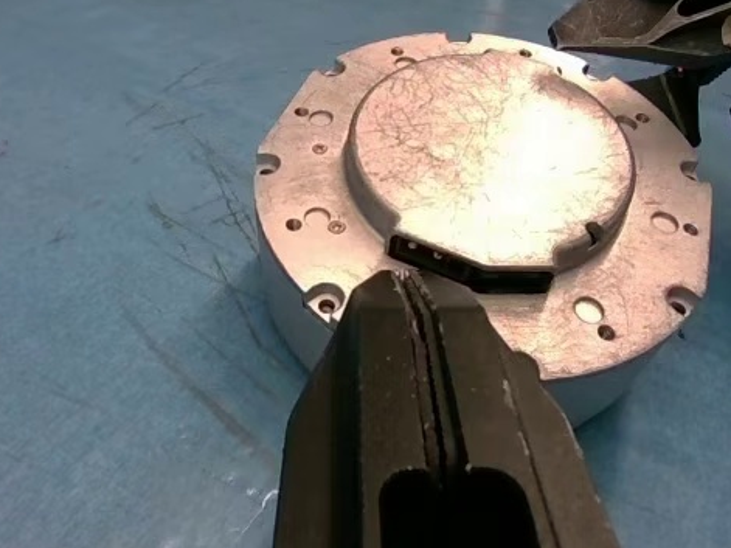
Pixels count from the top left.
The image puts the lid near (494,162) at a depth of twelve centimetres.
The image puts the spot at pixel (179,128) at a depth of twenty centimetres.
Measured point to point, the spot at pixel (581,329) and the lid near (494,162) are four centimetres apart.
